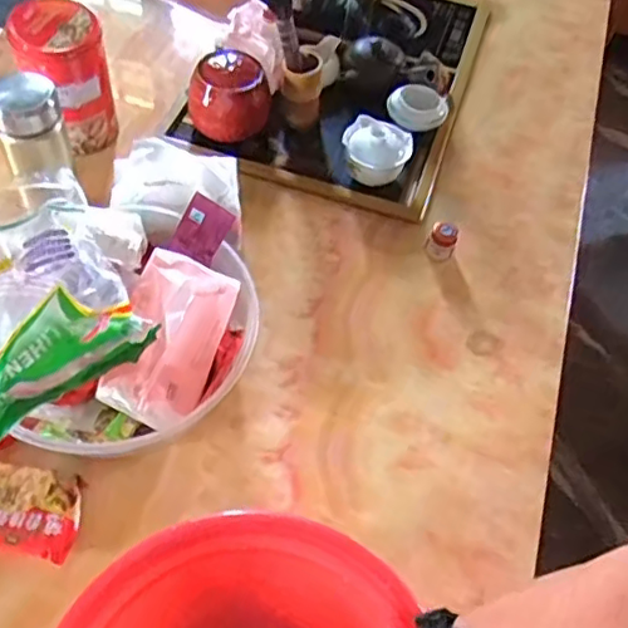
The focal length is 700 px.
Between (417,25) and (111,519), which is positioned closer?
(111,519)

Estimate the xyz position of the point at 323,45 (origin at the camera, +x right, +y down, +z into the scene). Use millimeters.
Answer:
(16, -445, 1160)

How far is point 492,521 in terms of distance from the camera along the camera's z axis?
714mm

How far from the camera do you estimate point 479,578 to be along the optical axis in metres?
0.681

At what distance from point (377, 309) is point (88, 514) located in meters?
0.402

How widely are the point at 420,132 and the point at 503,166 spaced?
13.9 centimetres

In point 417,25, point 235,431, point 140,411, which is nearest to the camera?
point 140,411

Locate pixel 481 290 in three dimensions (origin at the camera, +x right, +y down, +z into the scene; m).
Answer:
(0.215, -0.030, 0.905)

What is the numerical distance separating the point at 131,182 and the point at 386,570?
1.691ft

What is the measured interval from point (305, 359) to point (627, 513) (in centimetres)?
104.2

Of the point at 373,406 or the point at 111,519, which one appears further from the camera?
the point at 373,406

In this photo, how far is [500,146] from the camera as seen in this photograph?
1.143 metres

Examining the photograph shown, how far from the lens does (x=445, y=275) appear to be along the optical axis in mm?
910

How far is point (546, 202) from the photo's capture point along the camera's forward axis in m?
1.052

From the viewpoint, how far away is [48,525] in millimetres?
642

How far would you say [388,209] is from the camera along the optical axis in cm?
97.9

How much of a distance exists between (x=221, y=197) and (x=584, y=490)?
3.590 ft

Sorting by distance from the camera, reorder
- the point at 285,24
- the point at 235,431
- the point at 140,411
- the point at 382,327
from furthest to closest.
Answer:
the point at 285,24 → the point at 382,327 → the point at 235,431 → the point at 140,411

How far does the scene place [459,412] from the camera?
2.587 feet

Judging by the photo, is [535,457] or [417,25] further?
[417,25]

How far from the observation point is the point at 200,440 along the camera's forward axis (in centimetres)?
74.1

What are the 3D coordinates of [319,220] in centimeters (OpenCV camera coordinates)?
(0.8, -12.7, 94.8)

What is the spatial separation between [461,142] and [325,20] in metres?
0.468
